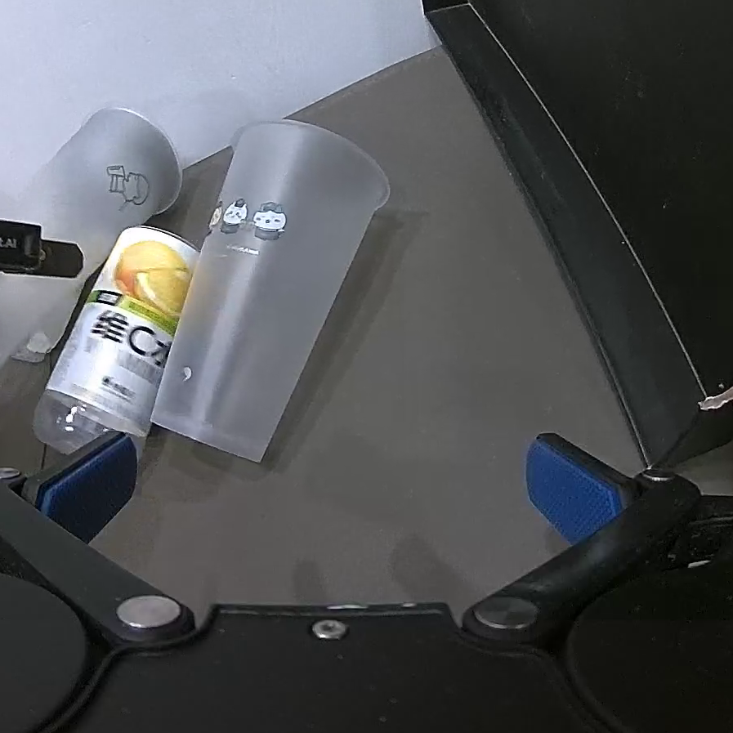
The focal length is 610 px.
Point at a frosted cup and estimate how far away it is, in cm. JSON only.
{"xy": [301, 191], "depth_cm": 27.2}
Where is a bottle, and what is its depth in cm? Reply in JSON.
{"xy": [105, 379], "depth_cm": 27.9}
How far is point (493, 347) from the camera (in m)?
0.263
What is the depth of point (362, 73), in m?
0.434
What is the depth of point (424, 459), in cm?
24.5
